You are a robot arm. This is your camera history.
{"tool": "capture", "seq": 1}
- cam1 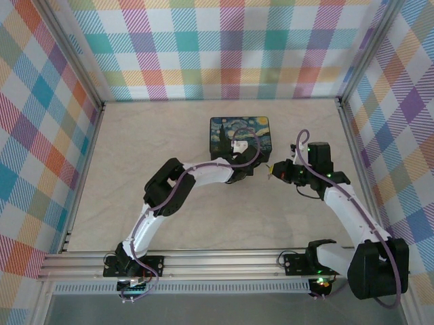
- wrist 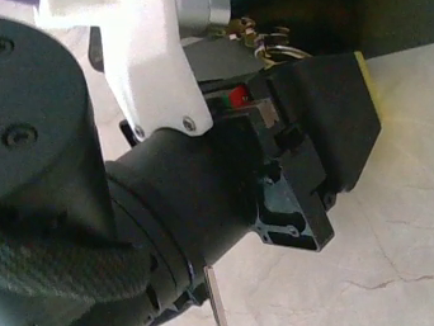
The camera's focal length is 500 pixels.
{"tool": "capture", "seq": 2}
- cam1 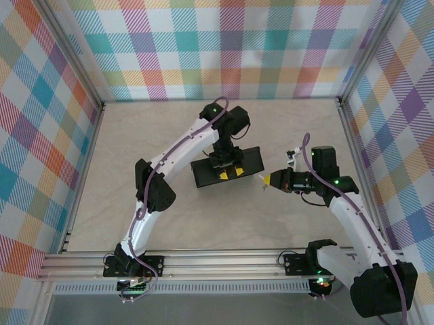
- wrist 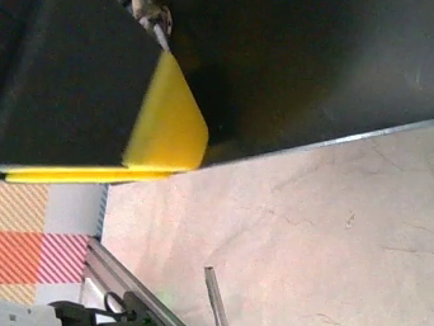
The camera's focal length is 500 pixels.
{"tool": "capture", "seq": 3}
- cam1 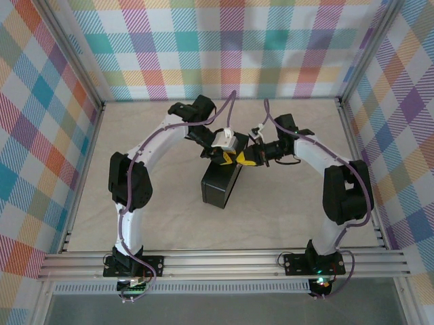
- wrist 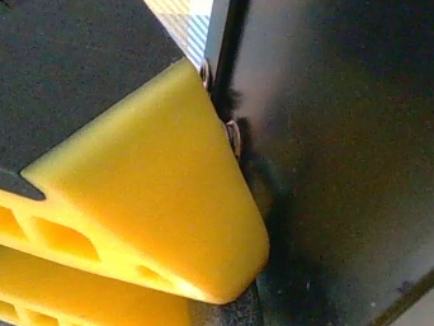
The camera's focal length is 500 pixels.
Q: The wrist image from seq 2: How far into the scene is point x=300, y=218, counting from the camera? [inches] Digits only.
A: 15.1
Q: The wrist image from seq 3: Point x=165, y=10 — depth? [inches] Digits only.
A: 28.1
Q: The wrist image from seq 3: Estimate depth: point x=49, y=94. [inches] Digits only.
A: 3.1
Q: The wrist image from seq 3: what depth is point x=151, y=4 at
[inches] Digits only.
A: 27.8
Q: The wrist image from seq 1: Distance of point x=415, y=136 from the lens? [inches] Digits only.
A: 9.1
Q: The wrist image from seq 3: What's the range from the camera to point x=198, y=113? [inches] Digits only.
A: 3.3
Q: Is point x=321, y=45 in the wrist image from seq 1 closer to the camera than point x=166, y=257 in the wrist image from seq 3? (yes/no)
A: No
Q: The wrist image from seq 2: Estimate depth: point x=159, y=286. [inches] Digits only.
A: 23.2
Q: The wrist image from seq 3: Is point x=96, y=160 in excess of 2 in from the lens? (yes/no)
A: Yes
